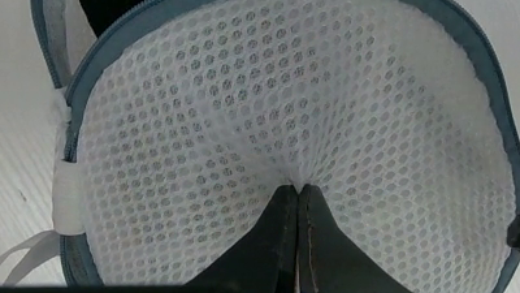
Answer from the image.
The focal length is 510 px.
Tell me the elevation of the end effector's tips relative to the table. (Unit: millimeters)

149 mm.

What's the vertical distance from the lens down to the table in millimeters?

289 mm.

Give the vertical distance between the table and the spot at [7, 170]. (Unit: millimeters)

0 mm.

